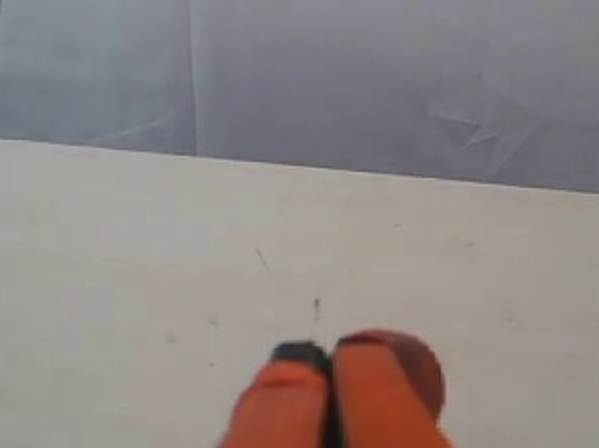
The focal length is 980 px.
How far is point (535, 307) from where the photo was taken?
558 millimetres

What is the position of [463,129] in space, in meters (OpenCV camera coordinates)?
(0.137, -0.079, 0.817)

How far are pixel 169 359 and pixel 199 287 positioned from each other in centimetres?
7.2

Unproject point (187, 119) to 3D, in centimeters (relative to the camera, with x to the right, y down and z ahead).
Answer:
(-10.1, -9.5, 88.5)

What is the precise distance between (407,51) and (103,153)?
0.26 meters

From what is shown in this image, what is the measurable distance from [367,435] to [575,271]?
526 millimetres

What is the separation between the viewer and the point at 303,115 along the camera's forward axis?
0.85 m

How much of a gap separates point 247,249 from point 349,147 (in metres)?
0.27

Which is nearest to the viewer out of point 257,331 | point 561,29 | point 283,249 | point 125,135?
point 257,331

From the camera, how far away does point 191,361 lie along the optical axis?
1.661ft

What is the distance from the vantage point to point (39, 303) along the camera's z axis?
0.55 metres

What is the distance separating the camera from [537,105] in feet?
2.60

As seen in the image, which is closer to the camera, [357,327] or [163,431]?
[163,431]

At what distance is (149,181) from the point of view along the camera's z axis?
0.70 meters

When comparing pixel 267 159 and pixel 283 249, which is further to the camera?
pixel 267 159

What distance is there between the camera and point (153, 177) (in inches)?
27.76

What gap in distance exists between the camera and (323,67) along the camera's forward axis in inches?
32.47

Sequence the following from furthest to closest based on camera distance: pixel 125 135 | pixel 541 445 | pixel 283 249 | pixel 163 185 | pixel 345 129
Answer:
pixel 125 135, pixel 345 129, pixel 163 185, pixel 283 249, pixel 541 445

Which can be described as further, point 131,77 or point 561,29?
point 131,77

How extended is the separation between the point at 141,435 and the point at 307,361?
0.36m

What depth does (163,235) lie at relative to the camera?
2.062 feet

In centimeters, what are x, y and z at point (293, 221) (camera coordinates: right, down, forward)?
(-0.4, -0.2, 64.8)

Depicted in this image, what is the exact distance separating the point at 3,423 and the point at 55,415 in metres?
0.02
